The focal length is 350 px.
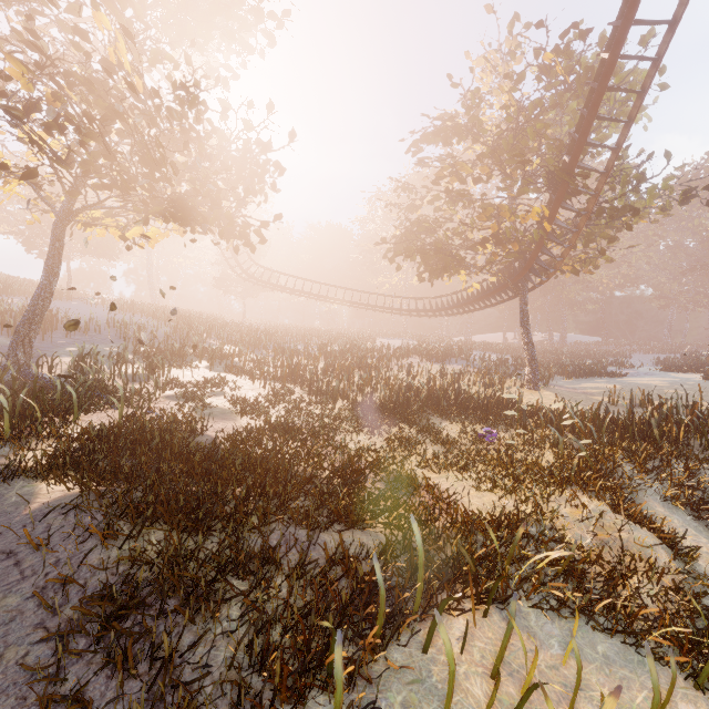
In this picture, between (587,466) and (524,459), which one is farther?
(524,459)

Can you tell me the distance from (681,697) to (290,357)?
17292 mm

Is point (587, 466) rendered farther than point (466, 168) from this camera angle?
No

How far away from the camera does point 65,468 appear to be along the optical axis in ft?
21.0

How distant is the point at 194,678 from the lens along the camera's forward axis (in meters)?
2.88

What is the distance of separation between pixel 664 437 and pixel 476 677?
13.0 metres

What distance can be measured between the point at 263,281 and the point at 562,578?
33779 mm

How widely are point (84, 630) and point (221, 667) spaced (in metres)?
1.35

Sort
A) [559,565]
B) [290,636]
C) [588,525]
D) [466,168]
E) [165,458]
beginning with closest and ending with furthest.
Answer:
1. [290,636]
2. [559,565]
3. [588,525]
4. [165,458]
5. [466,168]

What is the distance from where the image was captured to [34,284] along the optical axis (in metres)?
36.3

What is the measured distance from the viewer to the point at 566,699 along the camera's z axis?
3658 millimetres

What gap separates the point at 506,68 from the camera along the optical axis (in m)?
21.8

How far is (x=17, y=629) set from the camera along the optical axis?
3.42 m

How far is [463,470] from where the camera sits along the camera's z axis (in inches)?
360

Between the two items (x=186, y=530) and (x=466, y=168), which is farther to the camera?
(x=466, y=168)

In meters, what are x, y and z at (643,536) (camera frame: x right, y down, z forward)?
(4.85, 3.06, 5.96)

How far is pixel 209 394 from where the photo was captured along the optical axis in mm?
13266

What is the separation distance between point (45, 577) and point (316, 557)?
124 inches

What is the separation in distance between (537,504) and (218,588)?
5.71 metres

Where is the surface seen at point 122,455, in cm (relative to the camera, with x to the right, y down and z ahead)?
(-458, 200, 700)

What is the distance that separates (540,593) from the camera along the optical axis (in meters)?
4.95

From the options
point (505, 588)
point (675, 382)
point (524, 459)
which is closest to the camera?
point (505, 588)

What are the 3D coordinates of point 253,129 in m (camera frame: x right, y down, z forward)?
(-3.34, -7.42, 11.67)
